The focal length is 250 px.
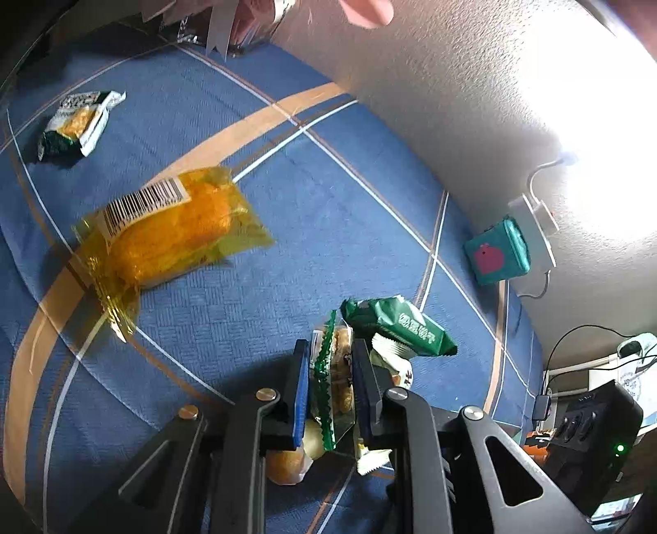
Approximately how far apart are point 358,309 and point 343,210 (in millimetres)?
91

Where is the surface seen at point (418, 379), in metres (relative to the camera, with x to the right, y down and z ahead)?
(0.085, 0.090, 0.213)

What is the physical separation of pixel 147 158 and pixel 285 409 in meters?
0.186

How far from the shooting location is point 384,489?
6.38 inches

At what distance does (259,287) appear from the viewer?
0.159 meters

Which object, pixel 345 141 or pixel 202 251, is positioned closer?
pixel 202 251

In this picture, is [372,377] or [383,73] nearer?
[372,377]

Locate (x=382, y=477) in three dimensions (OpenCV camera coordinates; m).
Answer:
(0.048, 0.167, 0.165)

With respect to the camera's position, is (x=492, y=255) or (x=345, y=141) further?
(x=492, y=255)

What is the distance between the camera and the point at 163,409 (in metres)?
0.106

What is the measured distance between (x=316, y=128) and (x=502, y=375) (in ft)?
1.443

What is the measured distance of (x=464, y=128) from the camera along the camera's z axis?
0.877ft

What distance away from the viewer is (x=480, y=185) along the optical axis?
0.321 meters

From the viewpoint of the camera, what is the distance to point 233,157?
0.565ft

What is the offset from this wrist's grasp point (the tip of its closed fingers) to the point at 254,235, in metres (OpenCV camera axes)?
(-0.043, -0.063, 0.013)

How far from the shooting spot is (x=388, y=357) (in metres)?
0.142

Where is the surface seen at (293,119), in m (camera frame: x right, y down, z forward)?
(-0.035, -0.166, 0.218)

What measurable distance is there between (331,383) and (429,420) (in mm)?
56

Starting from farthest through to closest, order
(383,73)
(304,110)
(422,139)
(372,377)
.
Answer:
(422,139), (383,73), (304,110), (372,377)

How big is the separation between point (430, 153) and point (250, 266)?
12.64 inches

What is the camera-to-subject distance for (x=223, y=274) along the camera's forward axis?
149 millimetres

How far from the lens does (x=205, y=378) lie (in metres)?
0.126

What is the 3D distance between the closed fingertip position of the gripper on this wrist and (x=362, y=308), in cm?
5.2

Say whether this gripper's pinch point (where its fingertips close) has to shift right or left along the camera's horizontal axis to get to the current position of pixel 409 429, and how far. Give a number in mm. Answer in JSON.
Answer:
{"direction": "right", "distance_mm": 23}

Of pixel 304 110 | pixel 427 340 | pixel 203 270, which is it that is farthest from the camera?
pixel 304 110

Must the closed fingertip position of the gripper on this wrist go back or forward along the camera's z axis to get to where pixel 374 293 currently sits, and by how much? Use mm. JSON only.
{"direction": "forward", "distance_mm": 79}

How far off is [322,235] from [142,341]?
14.9 cm
